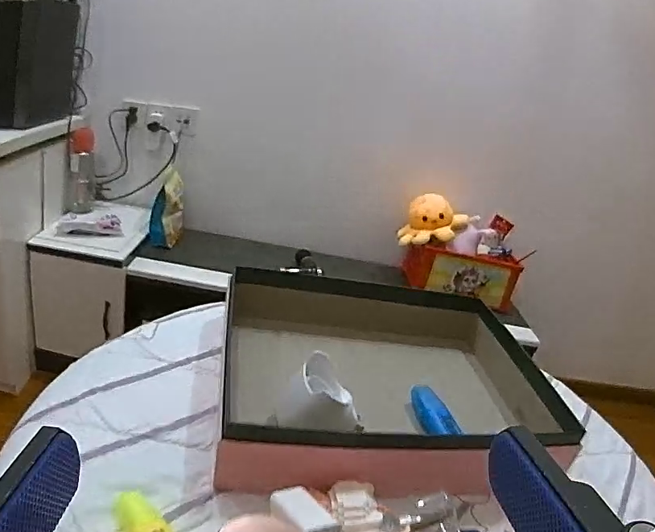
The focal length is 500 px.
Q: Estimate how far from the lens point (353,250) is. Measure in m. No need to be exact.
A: Roughly 1.6 metres.
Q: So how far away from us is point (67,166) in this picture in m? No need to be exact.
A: Roughly 1.3 metres.
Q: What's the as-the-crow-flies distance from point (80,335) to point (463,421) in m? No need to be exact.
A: Roughly 1.2 metres.
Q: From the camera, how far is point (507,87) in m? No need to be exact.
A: Roughly 1.4 metres.
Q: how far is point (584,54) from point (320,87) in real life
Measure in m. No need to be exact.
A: Roughly 0.9 metres.
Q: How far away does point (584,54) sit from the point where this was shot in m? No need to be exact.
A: Roughly 1.4 metres.
